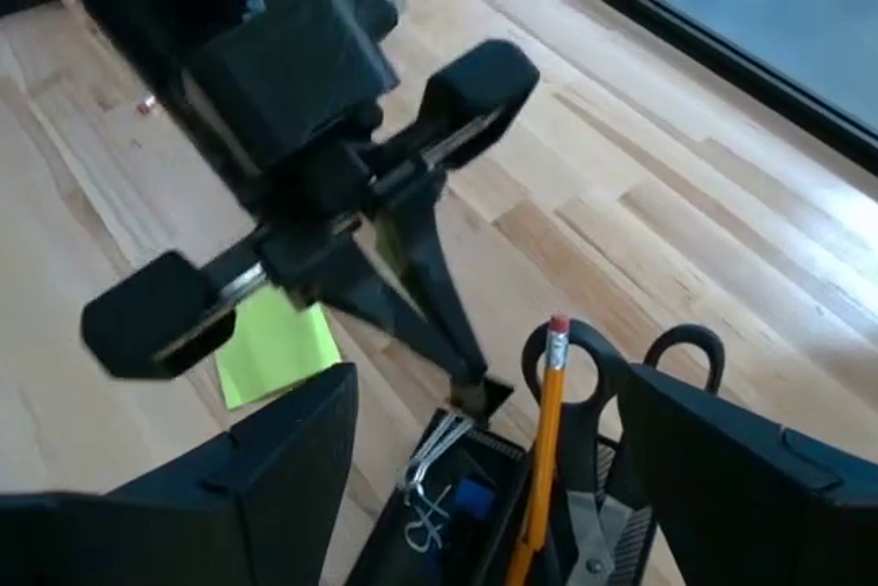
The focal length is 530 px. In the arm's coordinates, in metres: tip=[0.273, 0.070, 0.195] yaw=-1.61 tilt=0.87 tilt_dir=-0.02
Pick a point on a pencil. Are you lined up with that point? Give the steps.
Pencil: at (535, 523)
Where the gripper would land if it went straight down: (472, 509)
Error right in the image ≈ 0.024 m
Error up in the image ≈ -0.014 m
Image right, in the arm's axes = (cos(yaw), sin(yaw)) = (cos(-1.61), sin(-1.61)) = (-0.039, -0.999)
Image up, in the arm's axes = (-sin(yaw), cos(yaw)) = (0.999, -0.039)
Move = error right · image right + error up · image up = 0.024 · (-0.039, -0.999) + (-0.014) · (0.999, -0.039) = (-0.015, -0.023) m
Goal = tip + move = (0.273, 0.070) + (-0.015, -0.023) = (0.258, 0.047) m
Distance to move = √((-0.015)² + (-0.023)²) = 0.027 m
Lined up (within 0.02 m)? 0.027 ≥ 0.02, so no
